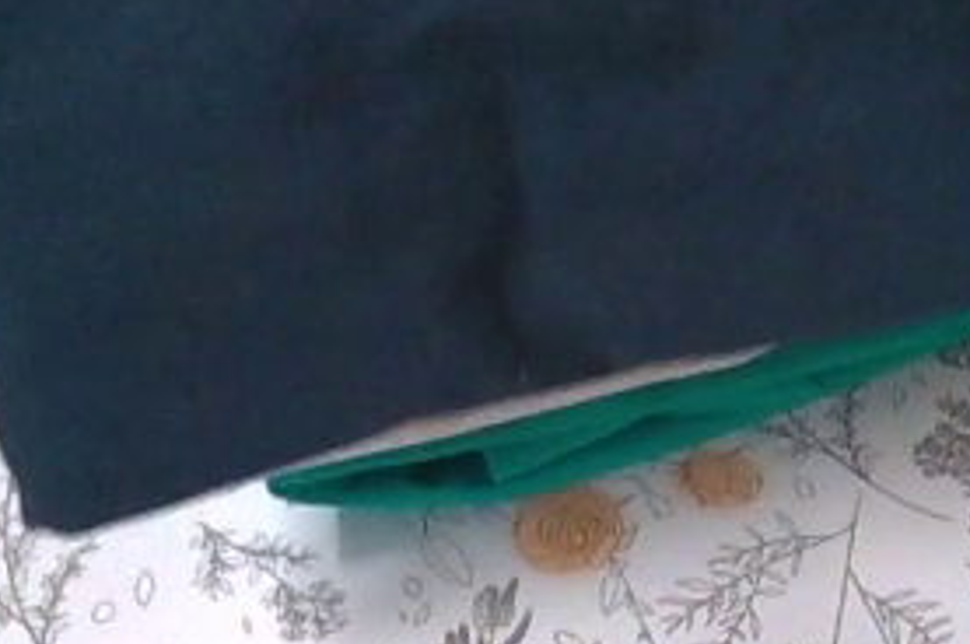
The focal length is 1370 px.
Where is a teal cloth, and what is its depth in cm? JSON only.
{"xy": [632, 428], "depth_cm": 34.4}
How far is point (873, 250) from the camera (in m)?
0.231
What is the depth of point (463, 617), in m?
0.318
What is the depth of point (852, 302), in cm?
23.5
